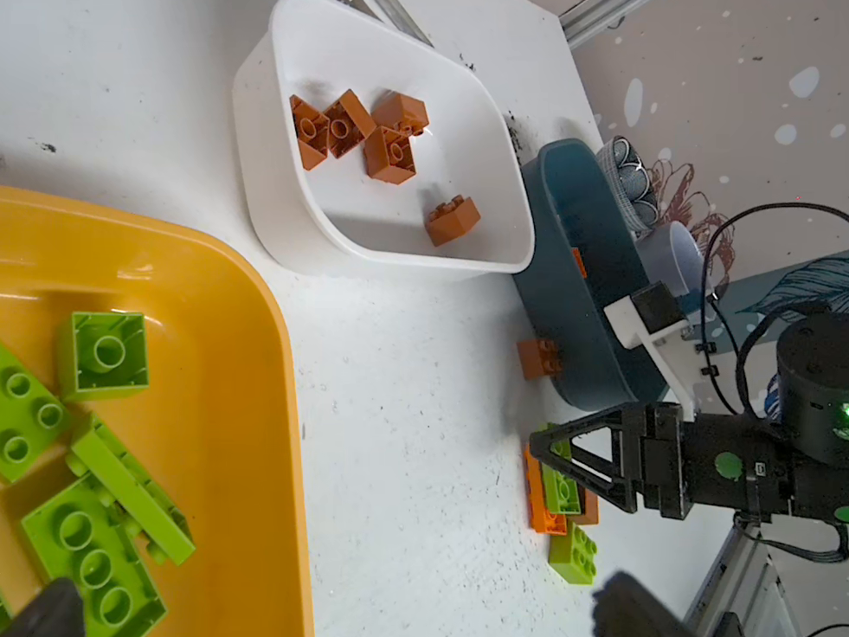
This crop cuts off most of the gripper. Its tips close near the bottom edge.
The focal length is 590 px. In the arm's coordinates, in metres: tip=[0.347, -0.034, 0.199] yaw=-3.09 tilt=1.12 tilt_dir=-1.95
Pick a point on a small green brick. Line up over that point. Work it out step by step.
Small green brick: pixel (74, 530)
Spot straight below the gripper: (8, 605)
Gap right in the picture ≈ 0.014 m
Gap up in the picture ≈ 0.024 m
Picture right, in the arm's axes = (cos(yaw), sin(yaw)) = (cos(-3.09), sin(-3.09)) = (-0.999, -0.052)
Picture up, in the arm's axes = (-sin(yaw), cos(yaw)) = (0.052, -0.999)
Move = gap right × picture right + gap up × picture up = 0.014 × (-0.999, -0.052) + 0.024 × (0.052, -0.999) = (-0.013, -0.025) m
Goal = tip + move = (0.347, -0.034) + (-0.013, -0.025) = (0.334, -0.059) m
Length of the move = √((-0.013)² + (-0.025)²) = 0.028 m
Lined up already (within 0.02 m)? 0.028 ≥ 0.02, so no
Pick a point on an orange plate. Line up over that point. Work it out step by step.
Orange plate: pixel (34, 255)
Spot straight below the gripper: (8, 605)
Gap right in the picture ≈ -0.027 m (measured in the arm's xy plane; from this camera angle, the point appears right of the landing spot)
Gap up in the picture ≈ 0.115 m
Picture right, in the arm's axes = (cos(yaw), sin(yaw)) = (cos(-3.09), sin(-3.09)) = (-0.999, -0.052)
Picture up, in the arm's axes = (-sin(yaw), cos(yaw)) = (0.052, -0.999)
Move = gap right × picture right + gap up × picture up = -0.027 × (-0.999, -0.052) + 0.115 × (0.052, -0.999) = (0.033, -0.113) m
Goal = tip + move = (0.347, -0.034) + (0.033, -0.113) = (0.380, -0.147) m
Length of the move = √(0.033² + (-0.113)²) = 0.118 m
Lined up already (within 0.02 m)? 0.118 ≥ 0.02, so no
